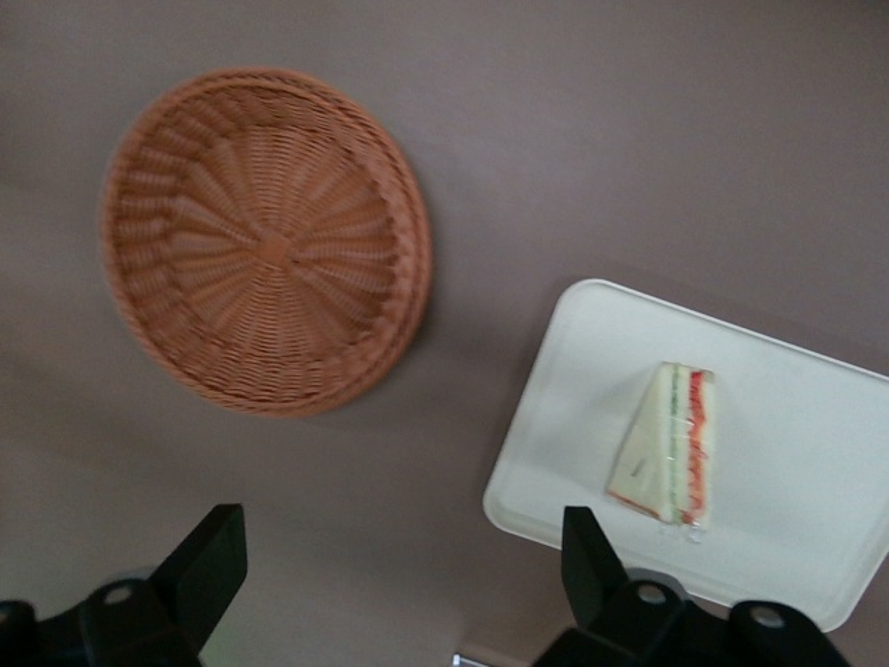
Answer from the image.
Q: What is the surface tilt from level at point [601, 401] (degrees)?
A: 1
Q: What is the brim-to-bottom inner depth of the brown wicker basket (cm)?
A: 5
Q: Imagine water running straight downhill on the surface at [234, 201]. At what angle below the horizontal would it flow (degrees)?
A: 2
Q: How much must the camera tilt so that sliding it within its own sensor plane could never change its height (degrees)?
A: 13
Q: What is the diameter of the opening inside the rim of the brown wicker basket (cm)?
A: 28
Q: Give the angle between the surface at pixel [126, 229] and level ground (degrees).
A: 58
